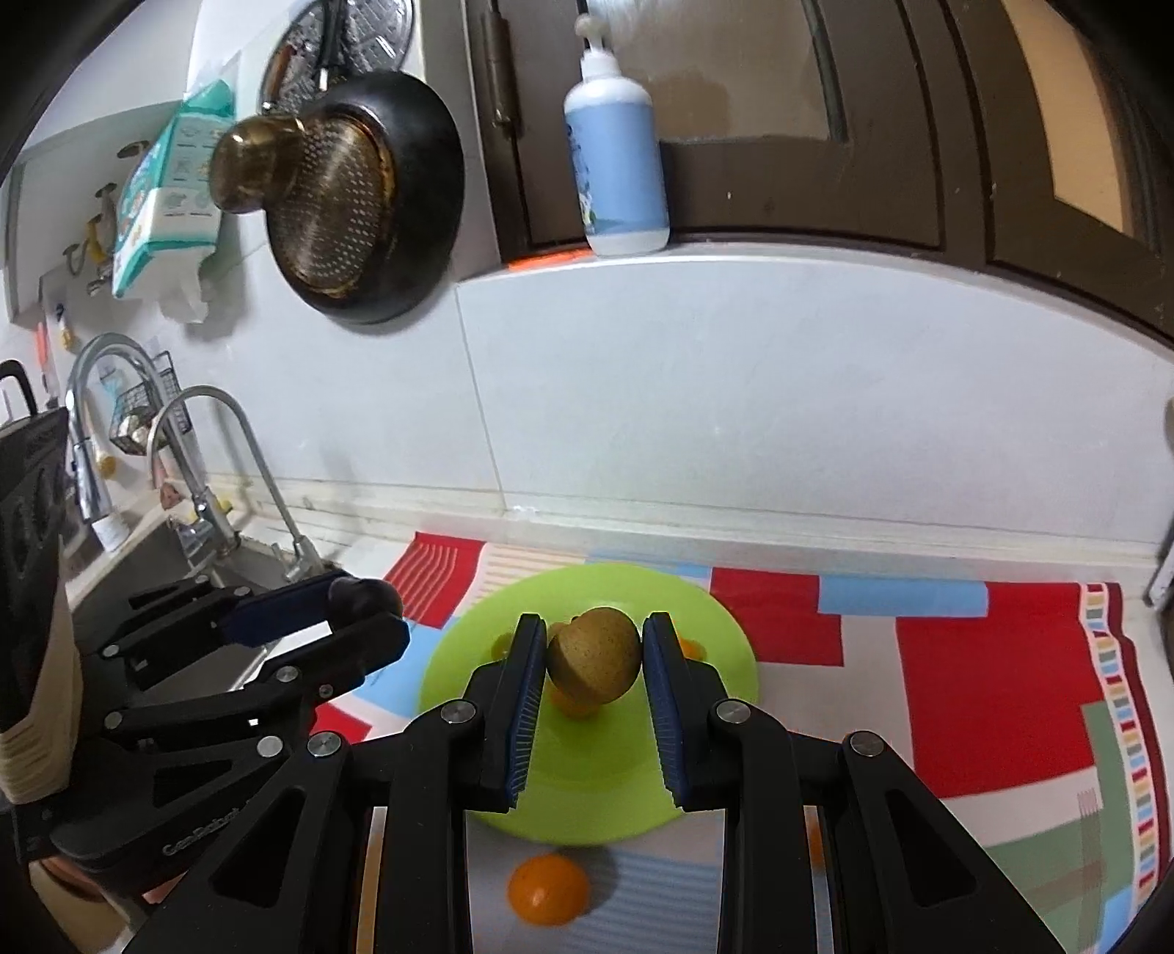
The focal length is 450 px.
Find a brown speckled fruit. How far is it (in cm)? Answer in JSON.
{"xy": [595, 654], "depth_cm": 11.1}
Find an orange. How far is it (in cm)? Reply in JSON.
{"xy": [549, 889], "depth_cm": 14.8}
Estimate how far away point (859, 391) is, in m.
0.253
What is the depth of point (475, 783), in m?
0.064
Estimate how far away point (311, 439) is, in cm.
45.4
